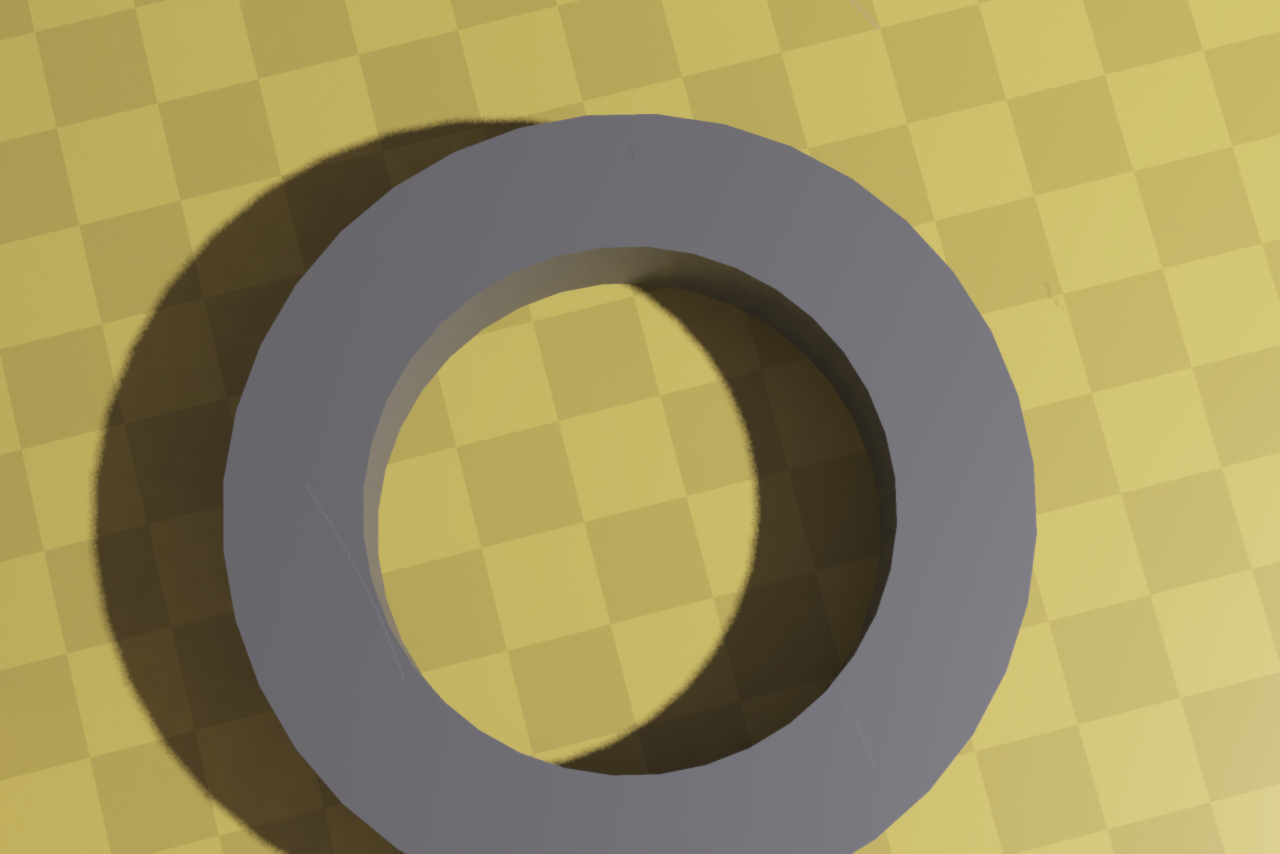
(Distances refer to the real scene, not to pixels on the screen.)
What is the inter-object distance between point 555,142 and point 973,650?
9.5 cm

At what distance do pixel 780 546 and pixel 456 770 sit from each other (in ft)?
0.207

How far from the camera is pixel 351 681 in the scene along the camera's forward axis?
1.240ft

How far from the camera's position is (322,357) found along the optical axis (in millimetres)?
386

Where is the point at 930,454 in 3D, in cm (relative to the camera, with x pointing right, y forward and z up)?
(4.1, 38.4, -0.4)

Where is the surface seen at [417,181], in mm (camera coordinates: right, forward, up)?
(-32, 390, 36)

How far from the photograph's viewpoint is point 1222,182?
416mm

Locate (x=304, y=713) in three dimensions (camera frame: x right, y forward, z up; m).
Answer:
(-0.047, 0.377, -0.040)

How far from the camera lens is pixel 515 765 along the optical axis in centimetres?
37.6

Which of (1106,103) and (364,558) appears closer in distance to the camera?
(364,558)

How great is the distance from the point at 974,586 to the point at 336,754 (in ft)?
0.305

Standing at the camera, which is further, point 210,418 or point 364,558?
point 210,418

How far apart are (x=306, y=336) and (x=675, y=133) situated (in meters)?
0.061

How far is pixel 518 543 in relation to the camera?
406 mm

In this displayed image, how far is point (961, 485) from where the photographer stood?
38.3cm

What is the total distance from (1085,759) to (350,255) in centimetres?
13.2

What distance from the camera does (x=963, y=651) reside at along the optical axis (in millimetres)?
379

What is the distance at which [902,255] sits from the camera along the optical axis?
0.389m

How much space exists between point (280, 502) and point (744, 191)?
0.080 meters

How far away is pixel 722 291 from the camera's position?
15.97 inches
